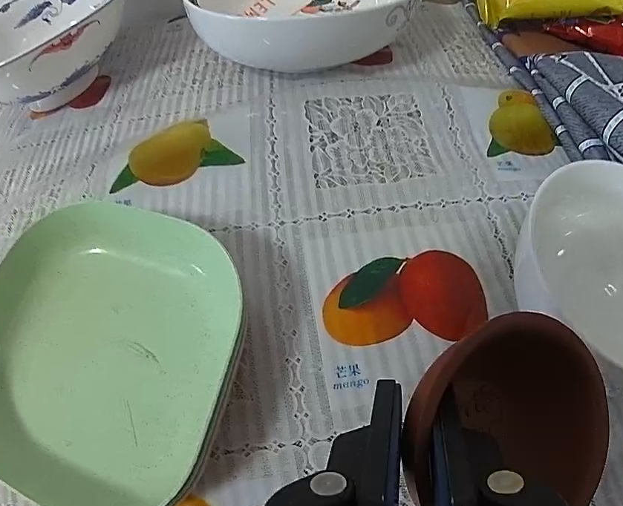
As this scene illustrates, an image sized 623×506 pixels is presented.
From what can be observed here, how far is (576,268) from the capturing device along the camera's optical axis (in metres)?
0.22

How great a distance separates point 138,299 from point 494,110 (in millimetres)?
262

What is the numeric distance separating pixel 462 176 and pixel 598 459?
0.20 meters

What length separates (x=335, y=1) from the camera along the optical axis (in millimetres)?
382

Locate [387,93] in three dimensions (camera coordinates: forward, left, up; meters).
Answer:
(0.307, -0.050, 0.113)

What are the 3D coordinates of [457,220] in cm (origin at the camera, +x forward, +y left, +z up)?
(25.0, -8.2, 1.9)

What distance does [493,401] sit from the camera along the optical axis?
0.12 metres

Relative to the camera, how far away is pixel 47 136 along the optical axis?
31.9 cm

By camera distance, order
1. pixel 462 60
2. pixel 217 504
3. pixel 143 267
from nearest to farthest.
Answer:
pixel 217 504
pixel 143 267
pixel 462 60

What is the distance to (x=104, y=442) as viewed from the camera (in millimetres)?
179

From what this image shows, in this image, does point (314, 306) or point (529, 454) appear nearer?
point (529, 454)

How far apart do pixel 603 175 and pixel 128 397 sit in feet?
0.84

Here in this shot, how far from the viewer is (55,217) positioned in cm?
21.6

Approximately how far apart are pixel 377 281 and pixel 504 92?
0.19 metres

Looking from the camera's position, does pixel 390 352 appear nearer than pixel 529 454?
No

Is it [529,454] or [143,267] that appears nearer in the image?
[529,454]

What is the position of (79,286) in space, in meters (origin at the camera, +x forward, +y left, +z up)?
(0.220, 0.124, -0.015)

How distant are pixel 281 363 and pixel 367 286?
0.06m

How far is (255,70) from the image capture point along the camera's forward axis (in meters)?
0.34

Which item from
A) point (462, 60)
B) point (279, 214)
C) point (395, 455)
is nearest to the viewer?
point (395, 455)

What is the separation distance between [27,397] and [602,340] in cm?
29.7

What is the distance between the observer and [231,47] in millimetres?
297

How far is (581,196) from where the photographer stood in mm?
200
